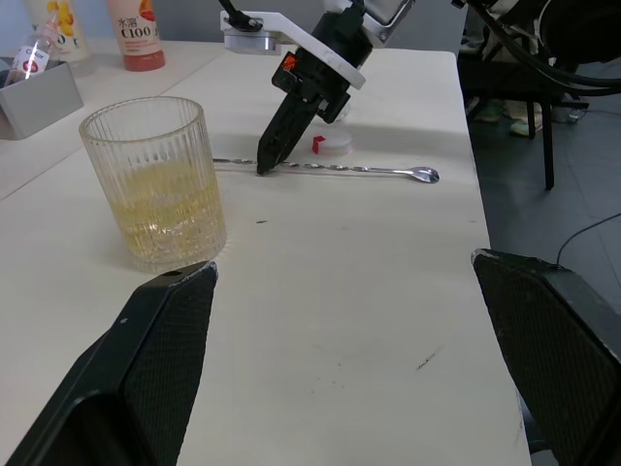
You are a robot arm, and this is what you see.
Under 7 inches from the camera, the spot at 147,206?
no
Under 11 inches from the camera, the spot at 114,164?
yes
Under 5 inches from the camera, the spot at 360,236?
no
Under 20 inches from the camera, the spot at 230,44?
yes
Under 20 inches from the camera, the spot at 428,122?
yes
